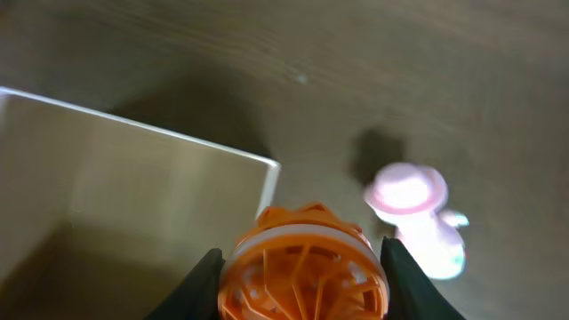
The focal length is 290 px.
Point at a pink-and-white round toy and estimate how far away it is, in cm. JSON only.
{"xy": [405, 196], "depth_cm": 23.3}
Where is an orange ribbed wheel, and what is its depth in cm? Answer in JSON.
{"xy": [303, 275], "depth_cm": 7.6}
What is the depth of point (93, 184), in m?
0.278
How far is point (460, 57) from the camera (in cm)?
29.3
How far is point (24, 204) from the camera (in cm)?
27.6
